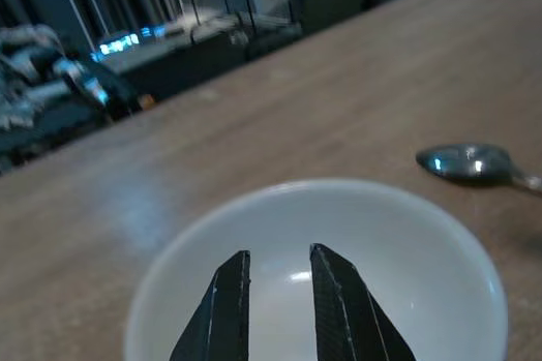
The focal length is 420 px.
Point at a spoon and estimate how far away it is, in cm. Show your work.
Pixel: (476, 163)
Endpoints: (494, 184), (500, 148)
Apparent size = √((500 − 494)² + (184 − 148)²) = 36 px
Real size ≈ 2.5 cm
Distance = focal length × real size ÷ apparent size = 420 × 2.5 ÷ 36 = 29.2 cm
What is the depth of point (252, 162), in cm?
37.2
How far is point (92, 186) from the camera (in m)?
0.417
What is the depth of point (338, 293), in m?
0.084
